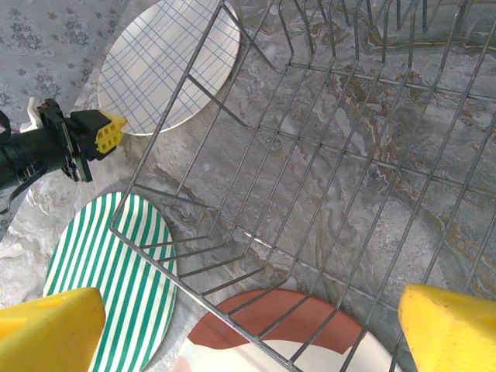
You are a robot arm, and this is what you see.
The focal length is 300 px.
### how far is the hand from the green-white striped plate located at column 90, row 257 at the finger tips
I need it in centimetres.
41.8 centimetres

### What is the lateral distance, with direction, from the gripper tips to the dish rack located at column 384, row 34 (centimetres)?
Right: 12.5 centimetres

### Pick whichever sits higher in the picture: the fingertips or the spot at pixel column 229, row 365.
The fingertips

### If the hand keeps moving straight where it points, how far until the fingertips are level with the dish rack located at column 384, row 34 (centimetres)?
23.9 centimetres

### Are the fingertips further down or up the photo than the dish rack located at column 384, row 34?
Down

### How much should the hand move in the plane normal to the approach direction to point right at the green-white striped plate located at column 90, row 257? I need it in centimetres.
Left: 23.0 centimetres, down: 20.7 centimetres

